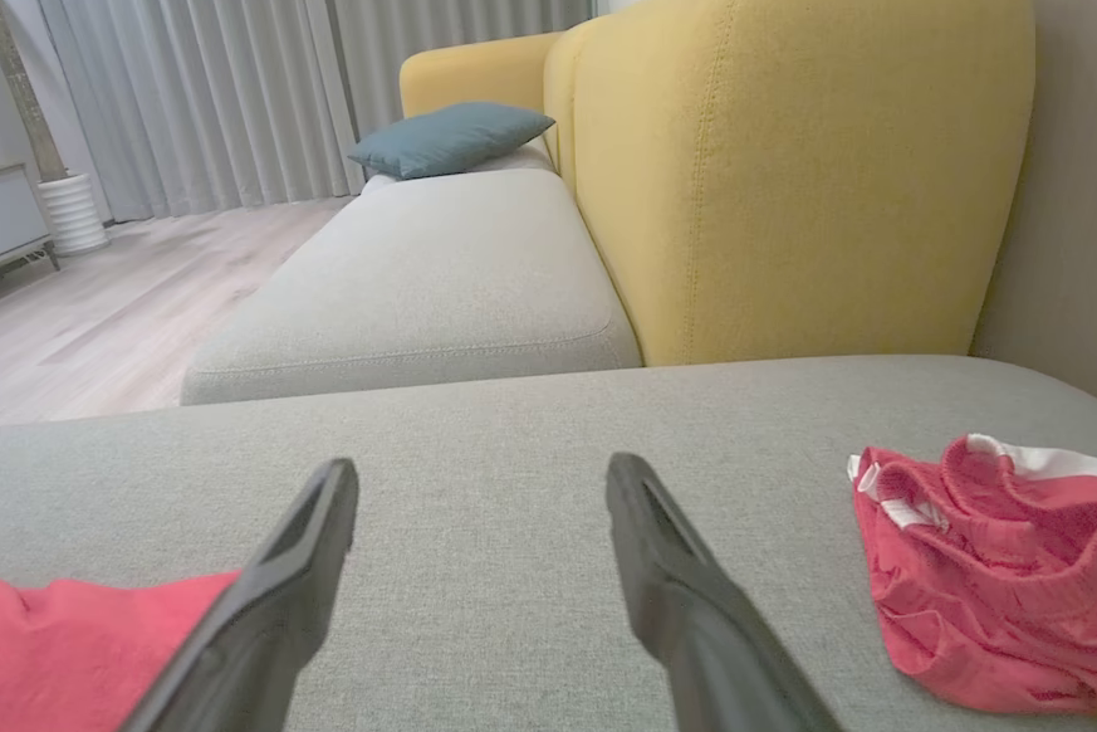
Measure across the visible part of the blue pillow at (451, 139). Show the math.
Real span ≈ 53.4 cm
Edges: (363, 165), (540, 113)
Span in pixels = √((540 - 363)² + (165 - 113)²) = 184 px
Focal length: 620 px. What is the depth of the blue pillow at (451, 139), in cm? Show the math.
Depth = focal length × real span / span in pixels = 620 × 53.4 / 184 = 179.9 cm
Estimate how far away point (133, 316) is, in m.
2.106
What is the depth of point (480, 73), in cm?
259.7
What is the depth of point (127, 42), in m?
3.414
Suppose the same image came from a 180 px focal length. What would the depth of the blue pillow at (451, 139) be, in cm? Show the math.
Depth = focal length × real span / span in pixels = 180 × 53.4 / 184 = 52.2 cm
